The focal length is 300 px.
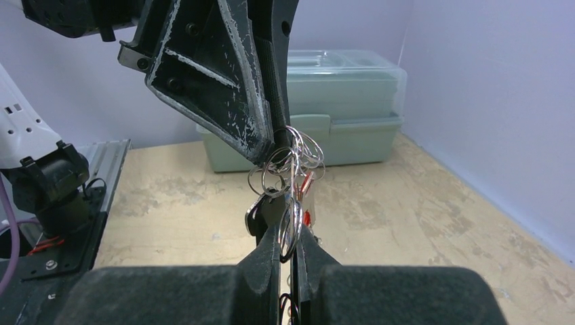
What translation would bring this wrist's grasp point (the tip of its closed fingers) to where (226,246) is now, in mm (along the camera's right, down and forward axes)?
(-106, 102, 325)

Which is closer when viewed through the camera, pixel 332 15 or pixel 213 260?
pixel 213 260

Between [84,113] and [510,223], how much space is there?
0.920 meters

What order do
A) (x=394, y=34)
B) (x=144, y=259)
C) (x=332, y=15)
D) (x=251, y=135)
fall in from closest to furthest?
(x=251, y=135), (x=144, y=259), (x=332, y=15), (x=394, y=34)

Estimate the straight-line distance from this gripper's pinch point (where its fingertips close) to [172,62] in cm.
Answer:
10.1

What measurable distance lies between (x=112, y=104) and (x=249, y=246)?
0.491 m

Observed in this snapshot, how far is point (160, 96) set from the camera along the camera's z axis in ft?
0.501

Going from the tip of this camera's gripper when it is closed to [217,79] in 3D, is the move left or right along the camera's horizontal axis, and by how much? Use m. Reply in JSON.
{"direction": "left", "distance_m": 0.034}

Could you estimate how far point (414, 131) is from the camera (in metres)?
0.806

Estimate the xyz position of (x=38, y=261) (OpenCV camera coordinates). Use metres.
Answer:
(-0.372, 0.139, 0.425)

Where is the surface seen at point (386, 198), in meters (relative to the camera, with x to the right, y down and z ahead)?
(0.186, 0.063, 0.584)

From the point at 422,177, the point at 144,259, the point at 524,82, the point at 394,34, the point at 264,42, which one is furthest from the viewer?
the point at 394,34

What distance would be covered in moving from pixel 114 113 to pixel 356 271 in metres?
0.799

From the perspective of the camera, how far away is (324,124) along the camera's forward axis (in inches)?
22.58

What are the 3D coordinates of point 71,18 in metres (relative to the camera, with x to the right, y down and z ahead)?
(-0.168, -0.112, 0.221)

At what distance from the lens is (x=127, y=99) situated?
685 mm

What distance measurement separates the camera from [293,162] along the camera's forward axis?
13.2cm

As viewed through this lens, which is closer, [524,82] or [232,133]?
[232,133]

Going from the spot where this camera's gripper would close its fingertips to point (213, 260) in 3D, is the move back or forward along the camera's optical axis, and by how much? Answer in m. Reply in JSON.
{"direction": "forward", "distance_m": 0.301}

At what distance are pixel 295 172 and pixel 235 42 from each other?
0.063 m

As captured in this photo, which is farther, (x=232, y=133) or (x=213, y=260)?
(x=213, y=260)

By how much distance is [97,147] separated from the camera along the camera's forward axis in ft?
2.309

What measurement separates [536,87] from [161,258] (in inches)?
26.88

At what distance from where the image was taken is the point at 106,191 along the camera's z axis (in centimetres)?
57.0

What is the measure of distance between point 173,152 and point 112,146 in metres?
0.155

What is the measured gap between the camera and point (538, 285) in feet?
1.402

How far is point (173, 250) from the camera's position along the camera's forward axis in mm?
463
